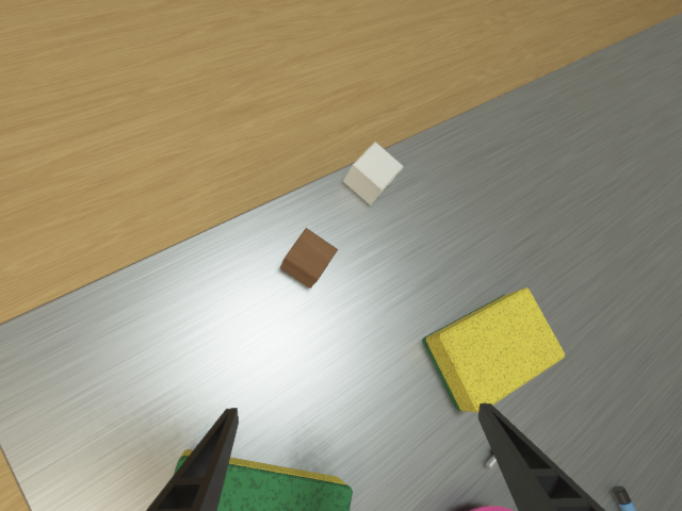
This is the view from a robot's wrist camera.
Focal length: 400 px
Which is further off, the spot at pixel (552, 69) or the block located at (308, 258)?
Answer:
The spot at pixel (552, 69)
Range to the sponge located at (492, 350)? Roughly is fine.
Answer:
~31 centimetres
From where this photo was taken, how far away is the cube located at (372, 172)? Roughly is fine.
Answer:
~33 centimetres
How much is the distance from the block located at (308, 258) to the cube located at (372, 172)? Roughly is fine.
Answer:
~9 centimetres
